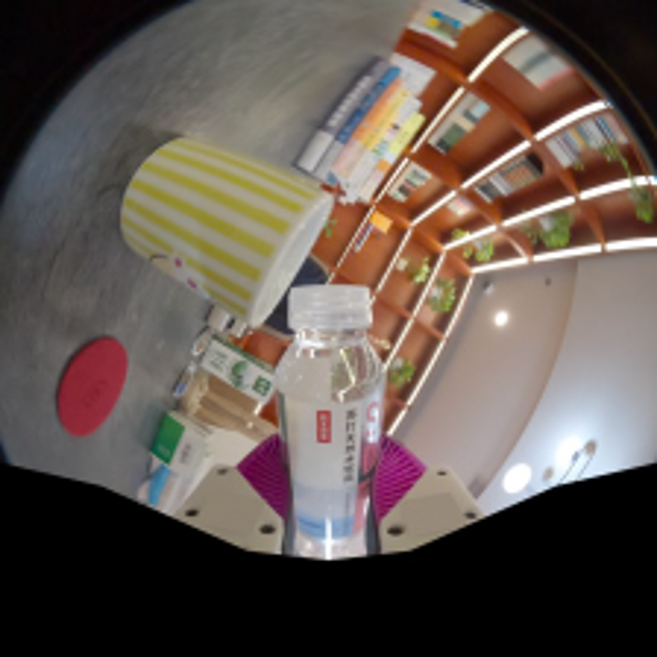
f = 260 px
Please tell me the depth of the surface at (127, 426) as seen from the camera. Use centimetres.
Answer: 19.1 centimetres
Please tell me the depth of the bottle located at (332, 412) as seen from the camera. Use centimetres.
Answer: 9.3 centimetres
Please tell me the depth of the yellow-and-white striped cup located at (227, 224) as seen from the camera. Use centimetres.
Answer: 8.6 centimetres
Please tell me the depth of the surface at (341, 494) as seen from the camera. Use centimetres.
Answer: 9.9 centimetres
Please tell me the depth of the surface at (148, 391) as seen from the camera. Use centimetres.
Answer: 22.5 centimetres
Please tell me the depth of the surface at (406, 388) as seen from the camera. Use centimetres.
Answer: 255.2 centimetres
